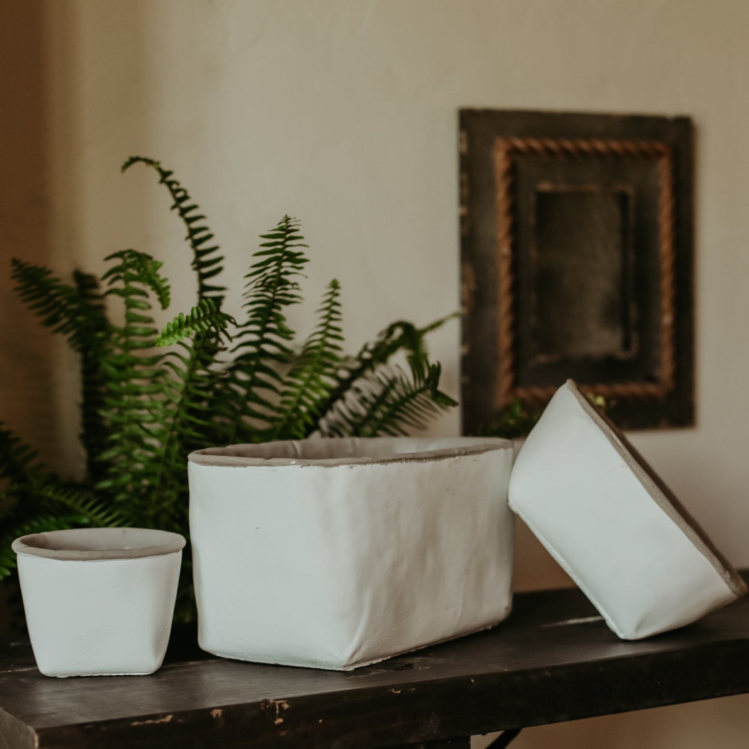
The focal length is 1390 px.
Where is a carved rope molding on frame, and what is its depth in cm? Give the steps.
Pixel: (507, 259)
Edges: (579, 140), (585, 392)
Apparent span = √((585 - 579)² + (392 - 140)²) = 252 px
Actual span ≈ 24.1 cm
Depth = focal length · actual span / apparent span = 1390 · 24.1 / 252 = 132.9 cm
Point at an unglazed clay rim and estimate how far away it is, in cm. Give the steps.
Pixel: (299, 461)
Edges: (187, 459), (513, 448)
Apparent span = √((513 - 187)² + (459 - 448)²) = 326 px
Actual span ≈ 22.9 cm
Depth = focal length · actual span / apparent span = 1390 · 22.9 / 326 = 97.6 cm
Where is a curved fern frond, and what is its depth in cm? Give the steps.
Pixel: (132, 382)
Edges: (129, 512), (136, 252)
Apparent span = √((136 - 129)² + (512 - 252)²) = 260 px
Actual span ≈ 21.0 cm
Depth = focal length · actual span / apparent span = 1390 · 21.0 / 260 = 112.3 cm
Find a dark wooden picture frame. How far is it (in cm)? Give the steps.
Pixel: (577, 262)
Edges: (563, 114), (615, 422)
Apparent span = √((615 - 563)² + (422 - 114)²) = 312 px
Actual span ≈ 30.1 cm
Depth = focal length · actual span / apparent span = 1390 · 30.1 / 312 = 134.1 cm
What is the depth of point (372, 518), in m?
0.957
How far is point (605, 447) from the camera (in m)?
0.999
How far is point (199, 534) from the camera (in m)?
0.989
